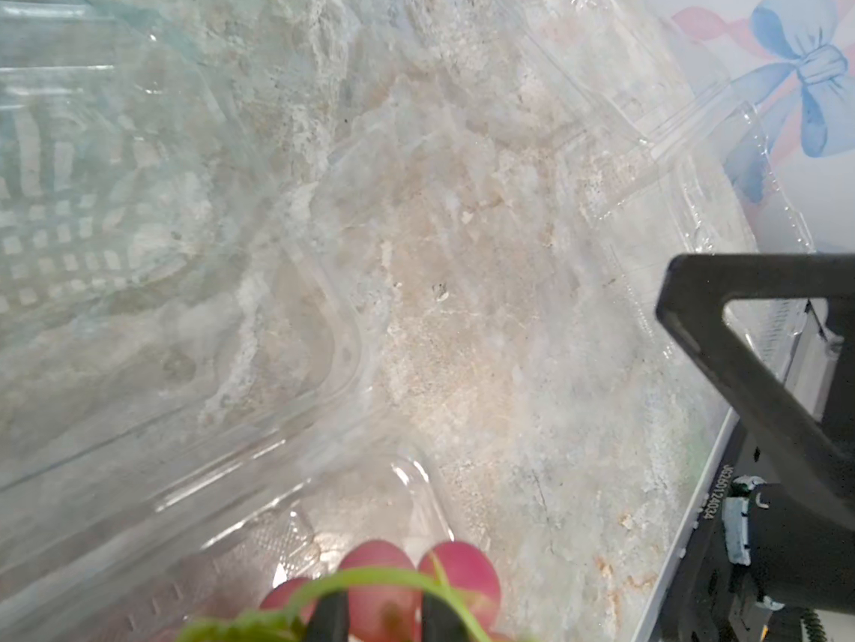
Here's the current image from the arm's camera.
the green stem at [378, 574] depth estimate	0.10 metres.
